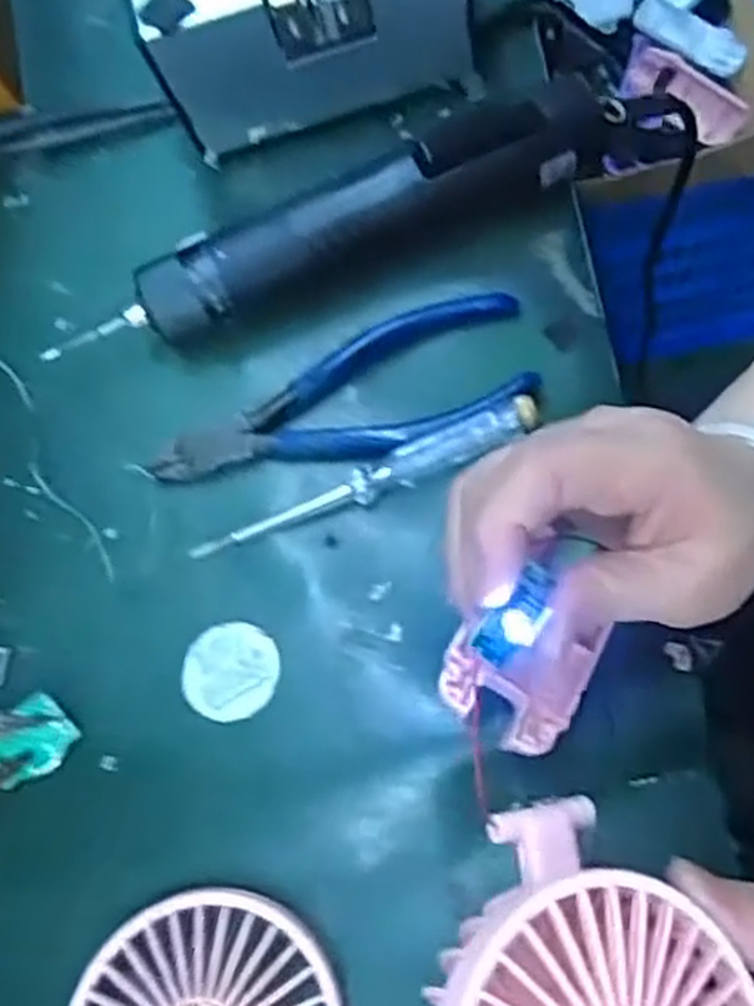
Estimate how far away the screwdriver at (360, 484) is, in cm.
35.8
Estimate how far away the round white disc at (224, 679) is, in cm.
34.5
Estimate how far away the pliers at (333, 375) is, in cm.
37.1
